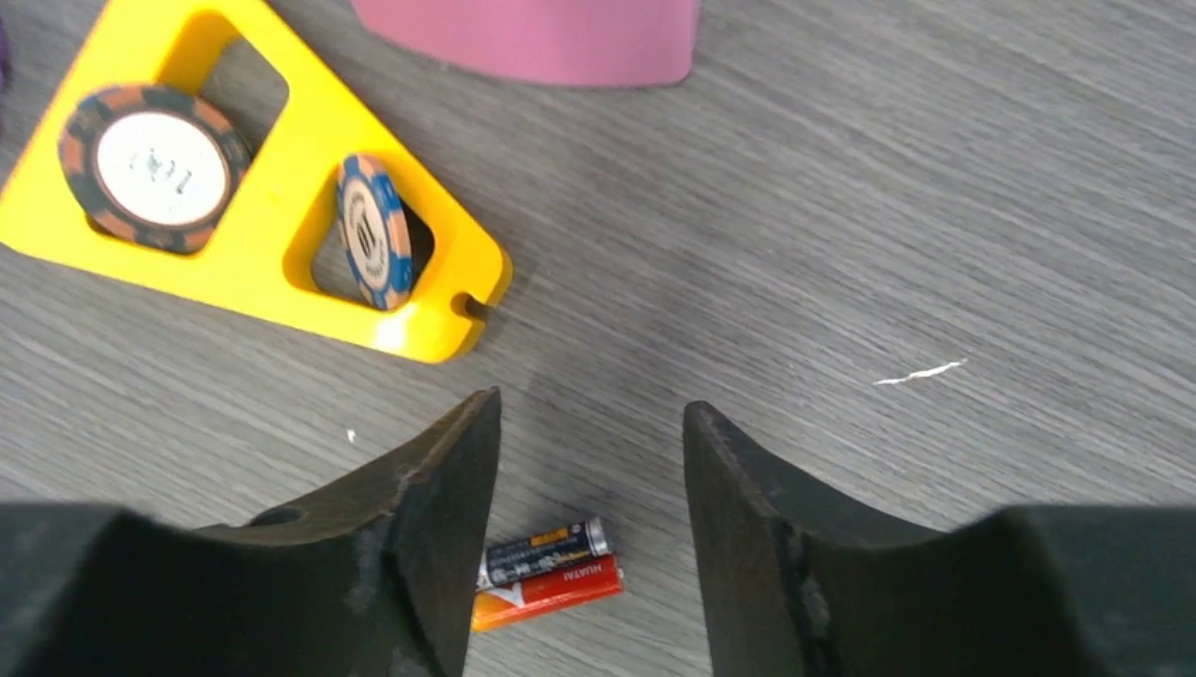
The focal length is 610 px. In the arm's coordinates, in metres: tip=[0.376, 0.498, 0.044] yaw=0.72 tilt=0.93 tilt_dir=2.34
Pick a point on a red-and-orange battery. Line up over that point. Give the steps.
Red-and-orange battery: pixel (512, 602)
Where the gripper would land: (594, 404)
Error right in the picture ≈ -0.021 m
Error up in the picture ≈ -0.052 m
Picture right, in the arm's axes = (cos(yaw), sin(yaw)) = (cos(0.72), sin(0.72)) = (0.752, 0.659)
Picture up, in the arm's axes = (-sin(yaw), cos(yaw)) = (-0.659, 0.752)
Move = error right × picture right + error up × picture up = -0.021 × (0.752, 0.659) + (-0.052) × (-0.659, 0.752) = (0.018, -0.053) m
Goal = tip + move = (0.376, 0.498) + (0.018, -0.053) = (0.394, 0.445) m
Distance to move = √(0.018² + (-0.053)²) = 0.056 m
Lined up before moving (within 0.02 m)? 0.056 ≥ 0.02, so no
